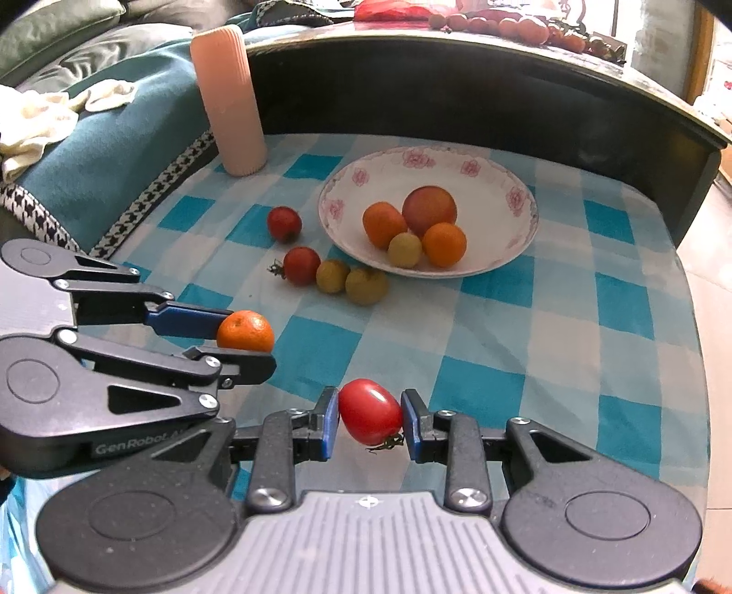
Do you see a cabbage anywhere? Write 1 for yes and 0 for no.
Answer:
0
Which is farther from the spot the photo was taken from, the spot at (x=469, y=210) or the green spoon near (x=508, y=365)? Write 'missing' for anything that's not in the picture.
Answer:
missing
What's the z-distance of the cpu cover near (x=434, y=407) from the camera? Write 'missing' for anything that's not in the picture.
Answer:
missing
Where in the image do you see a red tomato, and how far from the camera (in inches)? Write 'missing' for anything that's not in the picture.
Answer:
(x=369, y=411), 5.2 inches
